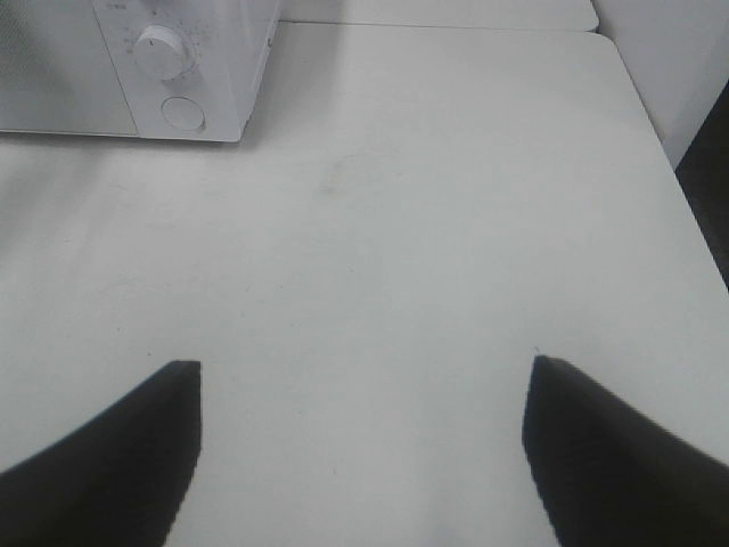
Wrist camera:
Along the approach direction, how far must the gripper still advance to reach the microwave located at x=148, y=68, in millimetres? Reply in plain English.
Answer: In the pointing direction, the distance still to close between the jaws and the microwave located at x=148, y=68 is 366 millimetres.
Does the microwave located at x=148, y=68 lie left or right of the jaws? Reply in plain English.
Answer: To line up with the microwave located at x=148, y=68, the gripper must shift left.
